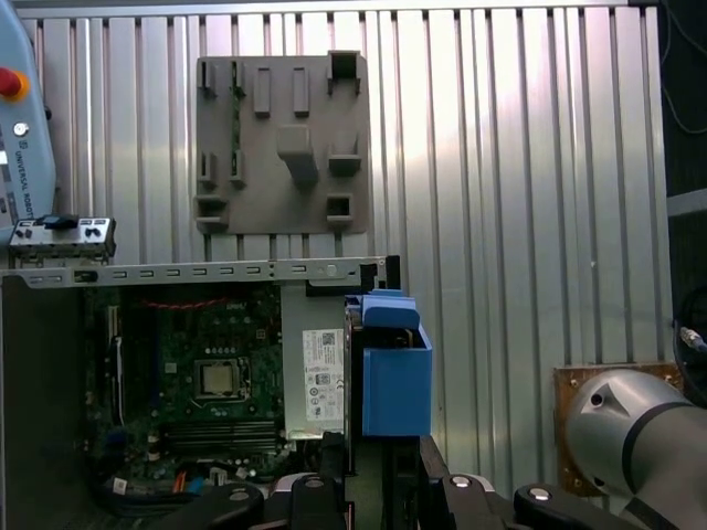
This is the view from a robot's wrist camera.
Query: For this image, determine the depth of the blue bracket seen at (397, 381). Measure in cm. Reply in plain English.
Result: Along the camera's viewing axis, the blue bracket seen at (397, 381) is 12.1 centimeters out.
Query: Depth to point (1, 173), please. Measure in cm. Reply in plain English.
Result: Along the camera's viewing axis, point (1, 173) is 49.5 centimeters out.
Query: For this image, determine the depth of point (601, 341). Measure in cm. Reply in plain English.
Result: The distance between the camera and point (601, 341) comes out to 54.1 centimeters.
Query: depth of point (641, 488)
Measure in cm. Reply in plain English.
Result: Point (641, 488) is at a depth of 41.5 centimeters.
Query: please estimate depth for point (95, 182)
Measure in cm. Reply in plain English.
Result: Judging by eye, point (95, 182) is 52.7 centimeters from the camera.
